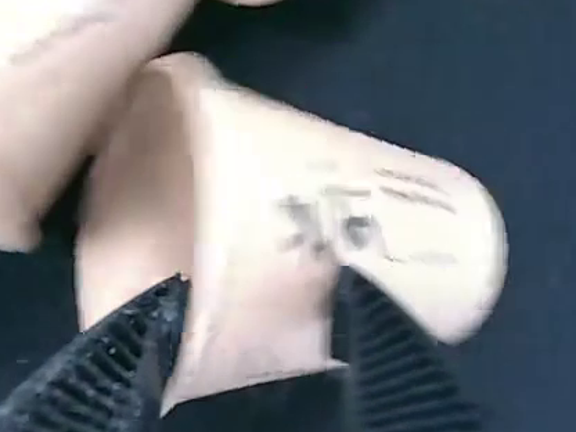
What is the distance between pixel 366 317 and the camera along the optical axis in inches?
4.58

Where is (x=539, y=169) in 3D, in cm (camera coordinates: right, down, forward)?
(8.8, -1.6, 23.2)

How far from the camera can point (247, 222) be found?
12.1 cm

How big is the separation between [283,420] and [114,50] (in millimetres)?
123

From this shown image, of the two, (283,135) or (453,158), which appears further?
(453,158)

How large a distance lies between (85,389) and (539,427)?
0.19m

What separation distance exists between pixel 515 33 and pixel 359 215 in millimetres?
119

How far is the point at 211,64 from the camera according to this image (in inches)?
6.98

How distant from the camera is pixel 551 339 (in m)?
0.24

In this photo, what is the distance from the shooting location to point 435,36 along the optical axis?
0.21 metres

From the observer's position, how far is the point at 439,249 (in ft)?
0.54

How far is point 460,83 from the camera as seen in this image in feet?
0.71

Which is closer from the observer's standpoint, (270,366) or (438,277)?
(270,366)

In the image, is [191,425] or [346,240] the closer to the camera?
[346,240]

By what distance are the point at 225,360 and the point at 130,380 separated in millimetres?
29

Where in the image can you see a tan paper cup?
[351,237]

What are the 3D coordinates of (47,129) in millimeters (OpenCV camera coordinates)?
(-43, -15, 109)

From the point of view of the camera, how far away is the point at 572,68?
0.24 m
